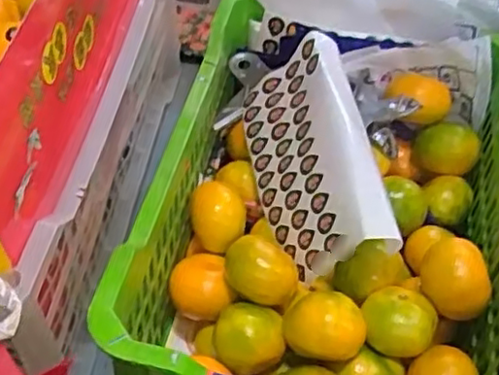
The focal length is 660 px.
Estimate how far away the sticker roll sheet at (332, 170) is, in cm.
60.2
